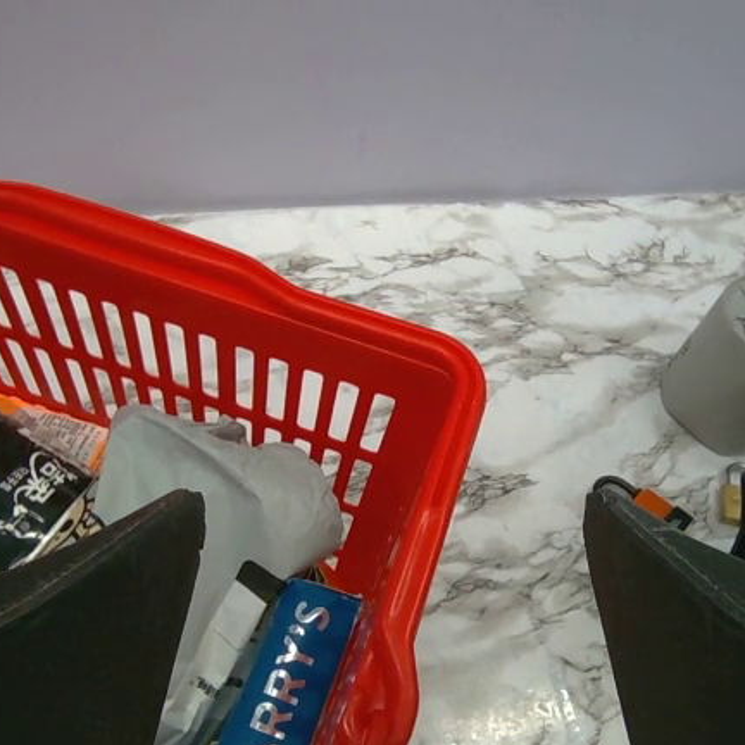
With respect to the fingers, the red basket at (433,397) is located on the right.
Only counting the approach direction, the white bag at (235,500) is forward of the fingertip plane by 6 centimetres.
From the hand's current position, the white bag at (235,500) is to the left.
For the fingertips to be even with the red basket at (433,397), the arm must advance 10 centimetres.
